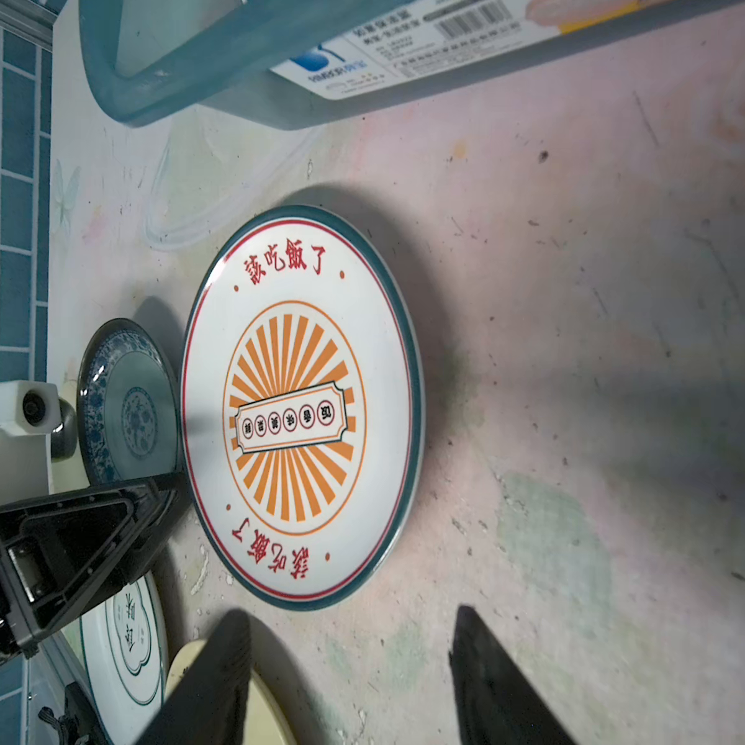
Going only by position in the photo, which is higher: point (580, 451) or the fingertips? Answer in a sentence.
In the photo, point (580, 451) appears higher than the fingertips.

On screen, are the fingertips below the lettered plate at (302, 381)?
Yes.

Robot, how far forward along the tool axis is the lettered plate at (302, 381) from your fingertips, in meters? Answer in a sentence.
Looking down the gripper's axis, the fingertips are behind the lettered plate at (302, 381) by 0.131 meters.

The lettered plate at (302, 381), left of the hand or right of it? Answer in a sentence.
To center on the lettered plate at (302, 381), the arm must translate left.

